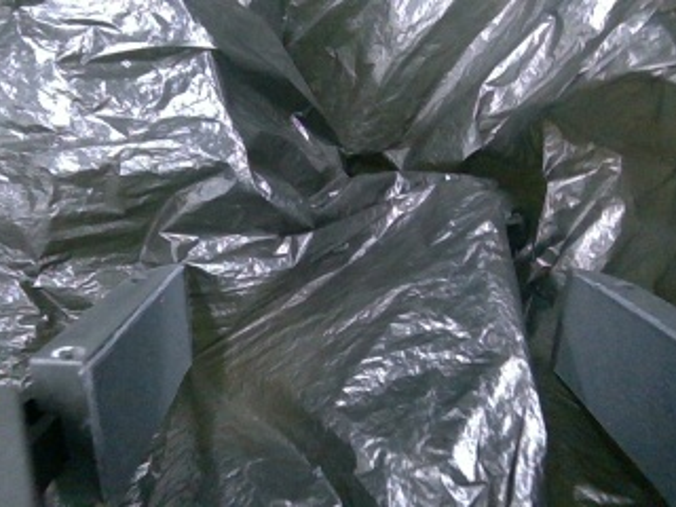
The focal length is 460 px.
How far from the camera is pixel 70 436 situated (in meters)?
0.06

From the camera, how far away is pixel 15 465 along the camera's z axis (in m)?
0.05

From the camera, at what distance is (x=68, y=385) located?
6.1 cm

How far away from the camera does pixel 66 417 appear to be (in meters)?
0.06

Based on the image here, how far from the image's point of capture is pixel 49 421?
0.06 metres

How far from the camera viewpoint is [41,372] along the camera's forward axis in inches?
2.39

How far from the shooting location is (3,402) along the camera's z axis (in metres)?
0.06
